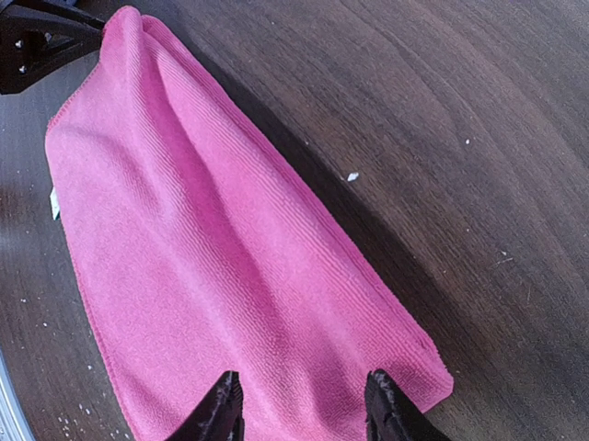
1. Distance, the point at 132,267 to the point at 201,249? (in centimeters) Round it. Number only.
5
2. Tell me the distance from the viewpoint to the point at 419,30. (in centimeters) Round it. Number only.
13
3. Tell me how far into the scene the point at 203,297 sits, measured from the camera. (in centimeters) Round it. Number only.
12
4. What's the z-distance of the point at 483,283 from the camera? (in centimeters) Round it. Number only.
11
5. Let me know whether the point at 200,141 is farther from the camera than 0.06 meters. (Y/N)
Y.
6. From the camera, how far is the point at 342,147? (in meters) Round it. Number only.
0.13
